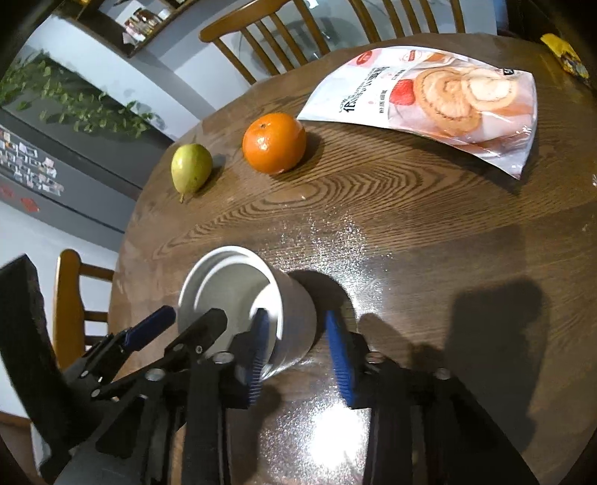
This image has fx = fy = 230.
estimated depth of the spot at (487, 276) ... 11.5 cm
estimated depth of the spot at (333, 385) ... 14.3 cm
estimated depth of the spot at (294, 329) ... 12.0 cm
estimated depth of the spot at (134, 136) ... 85.5 cm
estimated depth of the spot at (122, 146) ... 79.9 cm
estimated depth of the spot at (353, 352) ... 8.3 cm
